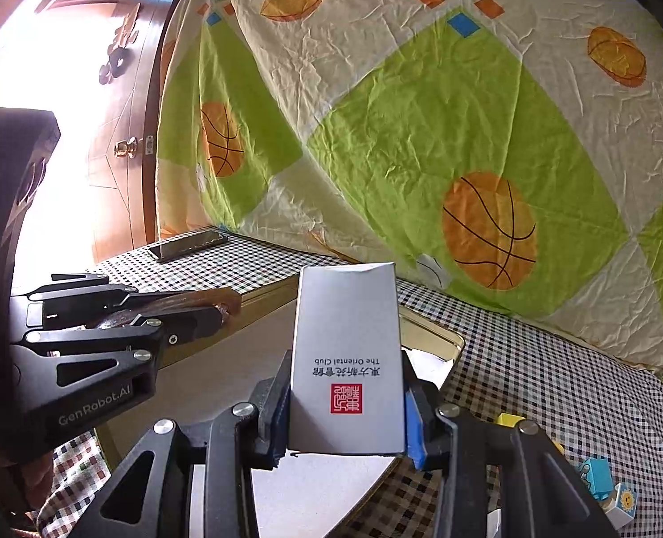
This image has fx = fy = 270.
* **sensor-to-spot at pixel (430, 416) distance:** 71 millimeters
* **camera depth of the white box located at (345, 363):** 93 millimeters
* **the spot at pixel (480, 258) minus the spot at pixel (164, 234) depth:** -270 millimeters
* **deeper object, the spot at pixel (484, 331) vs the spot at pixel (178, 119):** the spot at pixel (178, 119)
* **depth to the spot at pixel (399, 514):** 122 millimeters
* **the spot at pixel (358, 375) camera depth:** 90 millimeters
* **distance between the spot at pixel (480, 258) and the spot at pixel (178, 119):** 696 millimeters
